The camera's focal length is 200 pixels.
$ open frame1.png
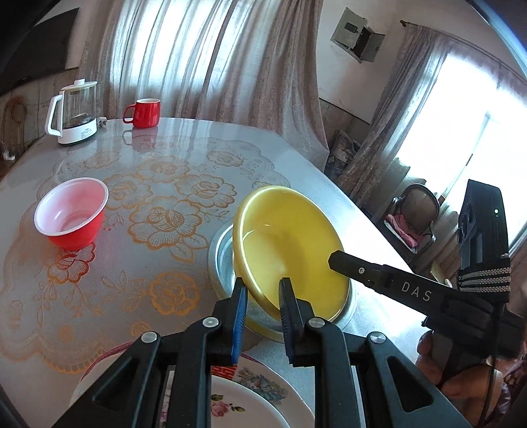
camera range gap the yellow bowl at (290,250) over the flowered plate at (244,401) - 67 mm
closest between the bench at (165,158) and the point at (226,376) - the point at (226,376)
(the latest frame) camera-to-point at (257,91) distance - 1424 mm
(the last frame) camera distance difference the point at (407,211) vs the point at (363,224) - 1224 mm
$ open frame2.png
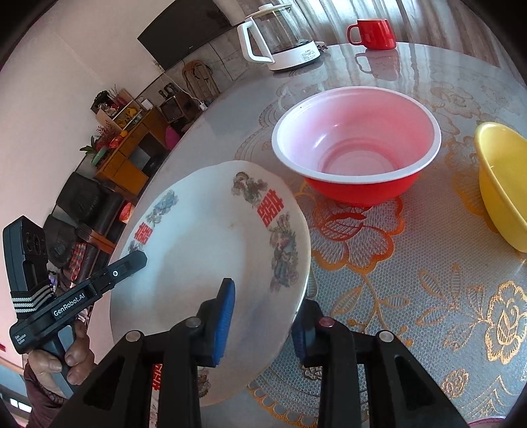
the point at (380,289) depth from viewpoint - 105 mm
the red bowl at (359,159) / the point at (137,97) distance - 3180 mm
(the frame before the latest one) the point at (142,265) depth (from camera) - 210 mm
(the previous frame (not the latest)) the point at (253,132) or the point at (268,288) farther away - the point at (253,132)
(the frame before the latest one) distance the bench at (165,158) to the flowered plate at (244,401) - 452 mm
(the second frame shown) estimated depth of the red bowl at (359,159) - 152 mm
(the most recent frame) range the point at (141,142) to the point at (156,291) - 3035 mm
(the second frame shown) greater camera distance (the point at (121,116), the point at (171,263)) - the point at (121,116)
